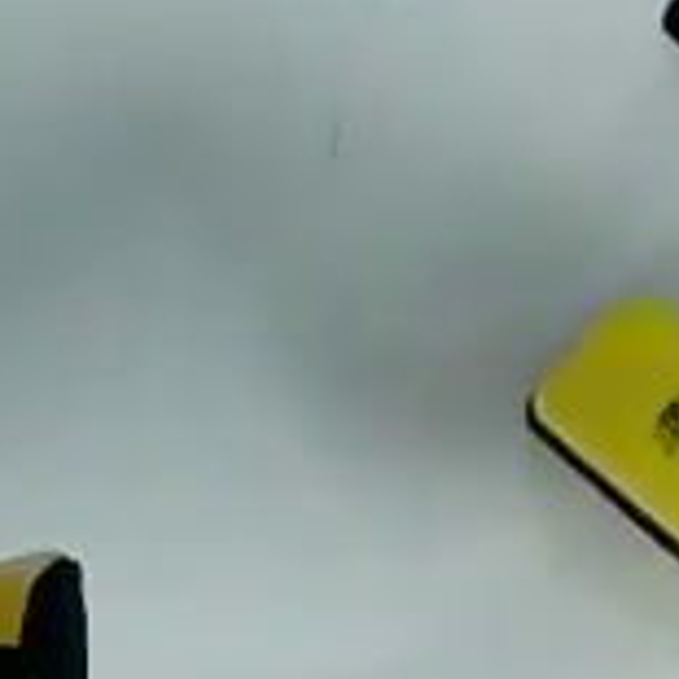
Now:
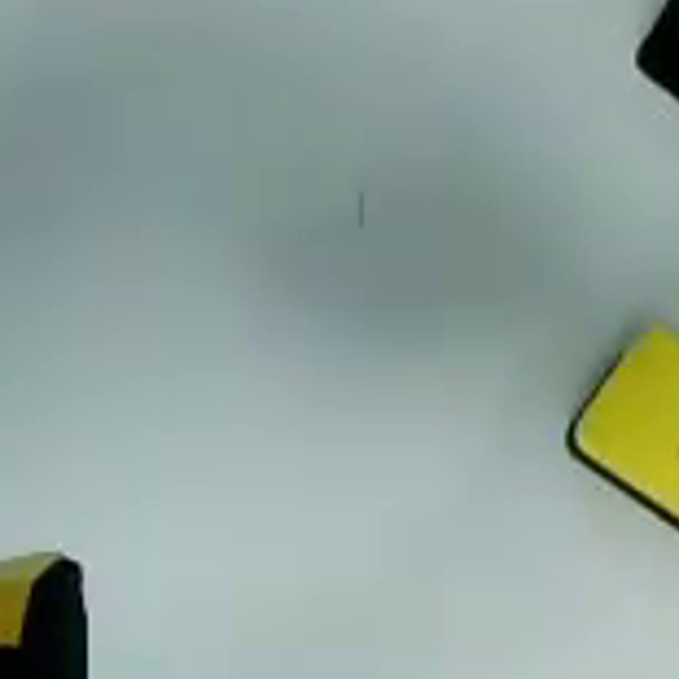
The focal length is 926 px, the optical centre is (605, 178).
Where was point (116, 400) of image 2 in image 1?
[50, 302]
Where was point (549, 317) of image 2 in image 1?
[529, 276]
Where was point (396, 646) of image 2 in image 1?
[303, 611]
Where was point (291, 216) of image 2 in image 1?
[266, 138]
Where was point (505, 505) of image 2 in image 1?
[450, 474]
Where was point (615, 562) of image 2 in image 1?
[566, 555]
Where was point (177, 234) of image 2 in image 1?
[145, 142]
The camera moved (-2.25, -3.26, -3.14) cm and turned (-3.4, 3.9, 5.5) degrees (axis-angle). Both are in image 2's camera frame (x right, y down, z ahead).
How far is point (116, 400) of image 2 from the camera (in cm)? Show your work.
Same point in image 1: (50, 302)
Lens distortion: too large to triangulate
Depth by eye ≈ 27.0 cm
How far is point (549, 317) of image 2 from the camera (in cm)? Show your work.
Same point in image 1: (529, 276)
Lens distortion: small
With the camera's turn undone = (529, 276) rotated by (3.4, -3.9, -5.5) degrees = (473, 231)
Disparity in y = 231 - 317 = -86 px
Pixels from centre = 231 - 178 = 53 px
Depth = (focal length · move down - pixels from centre · move ahead) / disparity = (926 · (-3.26) - 53 · (-3.14)) / (-86) = (-3018.76 - (-166.42)) / (-86) = -2852.34 / (-86) = 33.2 cm
